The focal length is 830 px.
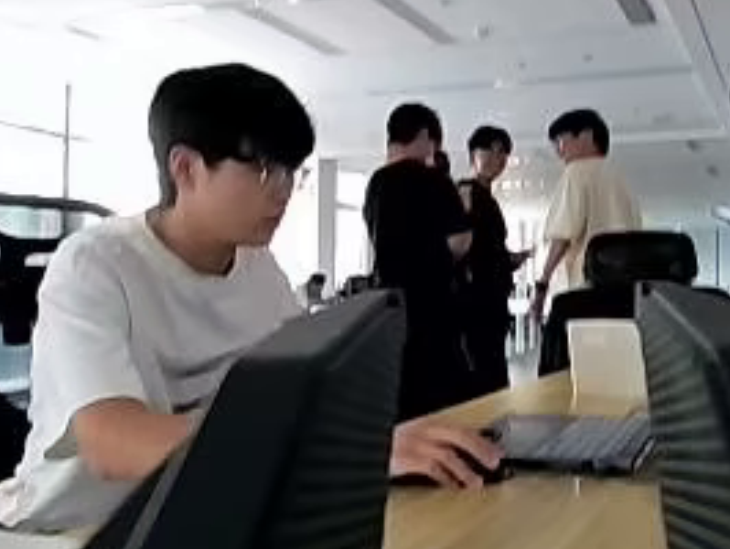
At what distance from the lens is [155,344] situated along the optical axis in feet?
3.324

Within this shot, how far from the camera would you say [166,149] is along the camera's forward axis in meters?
1.047

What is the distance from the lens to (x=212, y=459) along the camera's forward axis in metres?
0.071

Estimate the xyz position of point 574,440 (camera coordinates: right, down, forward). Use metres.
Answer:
(0.227, 0.183, 0.899)

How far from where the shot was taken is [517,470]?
0.859 m

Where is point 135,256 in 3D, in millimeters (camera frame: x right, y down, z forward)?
(-250, -23, 1024)

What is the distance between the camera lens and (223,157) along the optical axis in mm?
1018

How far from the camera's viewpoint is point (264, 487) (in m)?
0.068

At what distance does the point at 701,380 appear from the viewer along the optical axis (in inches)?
2.81

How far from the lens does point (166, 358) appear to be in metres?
1.019

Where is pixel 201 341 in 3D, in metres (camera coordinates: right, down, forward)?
(-0.181, 0.075, 1.038)

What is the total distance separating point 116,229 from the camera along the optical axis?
1.034m

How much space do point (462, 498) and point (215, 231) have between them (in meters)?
0.449
